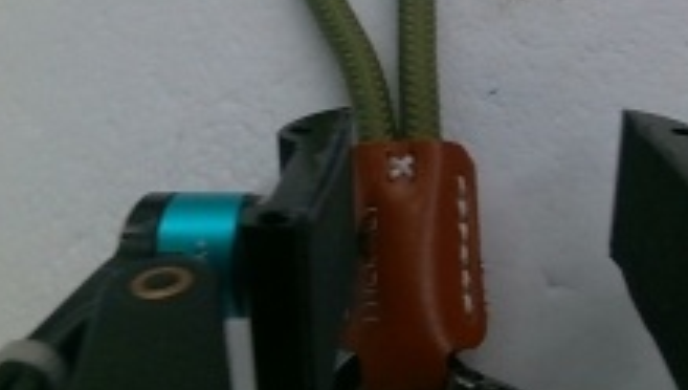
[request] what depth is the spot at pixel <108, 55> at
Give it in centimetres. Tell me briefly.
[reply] 14.1 centimeters or so.
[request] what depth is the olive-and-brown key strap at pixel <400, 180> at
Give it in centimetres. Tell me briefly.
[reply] 11.1 centimeters or so.
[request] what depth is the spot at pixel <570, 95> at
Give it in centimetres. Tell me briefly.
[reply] 12.4 centimeters or so.
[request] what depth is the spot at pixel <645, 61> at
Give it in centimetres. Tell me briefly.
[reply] 12.4 centimeters or so.
